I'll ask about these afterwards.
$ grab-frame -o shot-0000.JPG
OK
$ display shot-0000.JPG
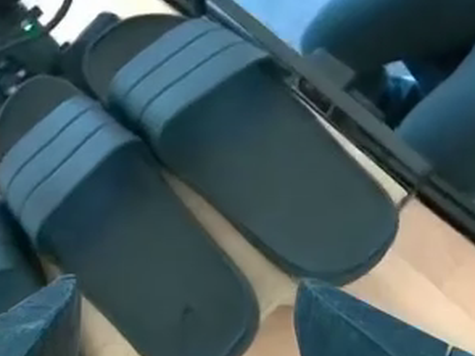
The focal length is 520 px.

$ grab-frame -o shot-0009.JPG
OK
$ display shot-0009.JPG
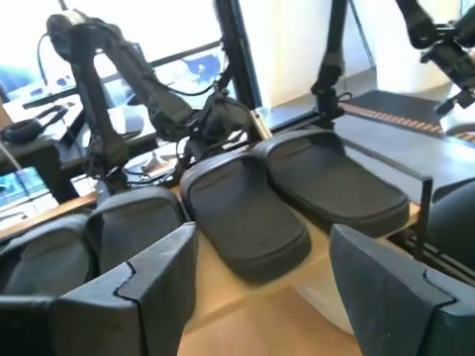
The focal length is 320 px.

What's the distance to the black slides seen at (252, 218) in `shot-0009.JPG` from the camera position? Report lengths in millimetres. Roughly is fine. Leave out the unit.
303

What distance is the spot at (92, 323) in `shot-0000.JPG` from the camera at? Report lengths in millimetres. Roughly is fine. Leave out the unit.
319

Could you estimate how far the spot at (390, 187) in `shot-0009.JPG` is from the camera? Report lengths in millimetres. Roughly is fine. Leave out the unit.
287

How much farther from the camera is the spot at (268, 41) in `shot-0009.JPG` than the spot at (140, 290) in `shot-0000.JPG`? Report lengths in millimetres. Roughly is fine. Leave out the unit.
2997

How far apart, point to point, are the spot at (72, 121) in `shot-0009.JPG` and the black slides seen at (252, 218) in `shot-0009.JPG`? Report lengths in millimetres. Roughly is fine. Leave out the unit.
1011

